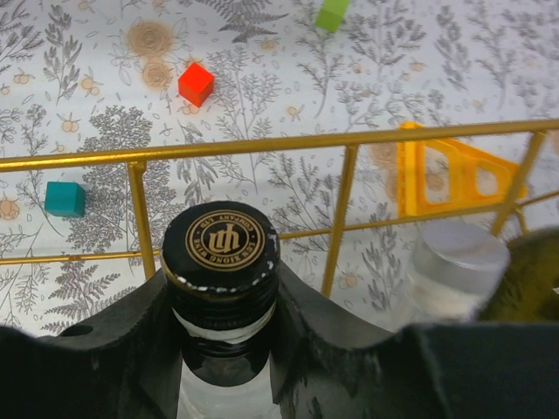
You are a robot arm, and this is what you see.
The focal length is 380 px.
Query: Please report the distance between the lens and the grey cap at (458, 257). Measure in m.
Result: Close to 0.143 meters.
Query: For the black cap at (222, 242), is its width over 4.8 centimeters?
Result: nope
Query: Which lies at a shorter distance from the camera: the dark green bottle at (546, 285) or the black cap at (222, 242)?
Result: Going with the black cap.
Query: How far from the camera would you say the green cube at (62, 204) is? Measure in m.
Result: I'd estimate 0.313 meters.
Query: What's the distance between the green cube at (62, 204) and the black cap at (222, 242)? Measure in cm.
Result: Just about 25.5 centimeters.
